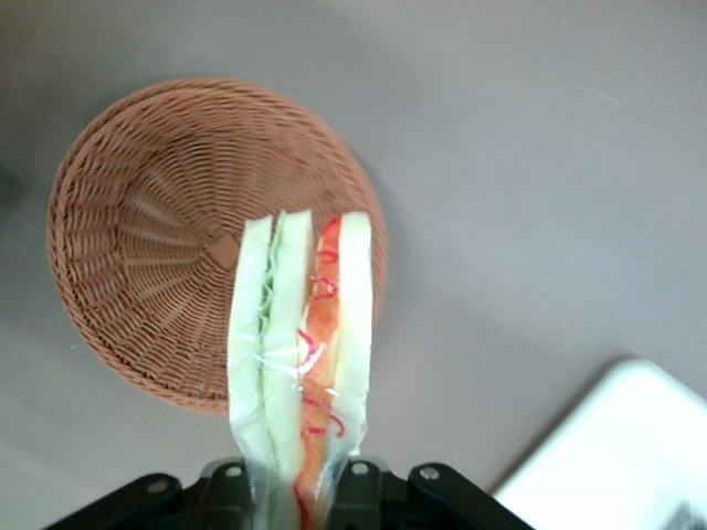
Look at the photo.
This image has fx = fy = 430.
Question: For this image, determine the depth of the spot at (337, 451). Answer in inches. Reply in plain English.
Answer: In camera coordinates, the spot at (337, 451) has a depth of 4.5 inches.

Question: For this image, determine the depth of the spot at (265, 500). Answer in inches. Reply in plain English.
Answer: In camera coordinates, the spot at (265, 500) has a depth of 4.4 inches.

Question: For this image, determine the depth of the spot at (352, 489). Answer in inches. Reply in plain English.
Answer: In camera coordinates, the spot at (352, 489) has a depth of 4.1 inches.

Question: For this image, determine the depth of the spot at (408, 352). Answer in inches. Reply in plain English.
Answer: In camera coordinates, the spot at (408, 352) has a depth of 17.0 inches.

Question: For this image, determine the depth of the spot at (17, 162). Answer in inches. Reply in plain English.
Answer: In camera coordinates, the spot at (17, 162) has a depth of 15.7 inches.

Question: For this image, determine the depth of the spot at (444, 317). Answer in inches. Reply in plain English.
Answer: In camera coordinates, the spot at (444, 317) has a depth of 16.7 inches.

